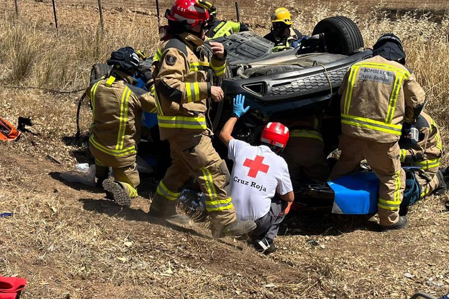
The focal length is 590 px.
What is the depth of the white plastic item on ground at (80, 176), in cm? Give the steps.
Opposite edges: (59, 175), (96, 181)
Actual size ≈ 39.1 cm
Size in the image = √((96 - 59)² + (181 - 175)²) = 37 px
Distance from the camera = focal length × actual size / size in the image = 590 × 39.1 / 37 = 623.5 cm
